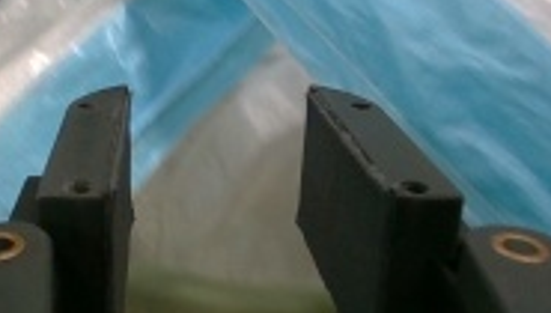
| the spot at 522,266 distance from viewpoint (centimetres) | 6.9 |
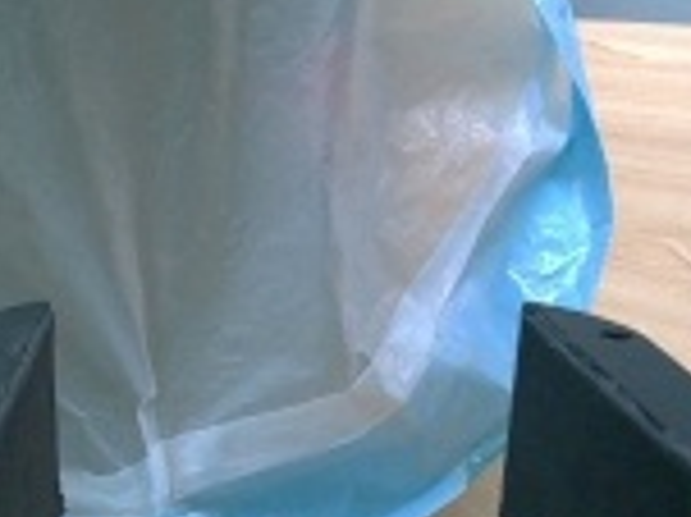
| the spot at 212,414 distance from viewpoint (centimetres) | 18.6 |
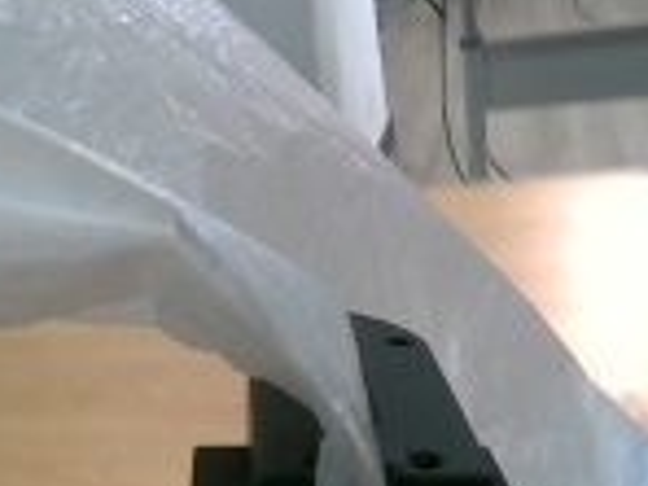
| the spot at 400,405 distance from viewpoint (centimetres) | 8.9 |
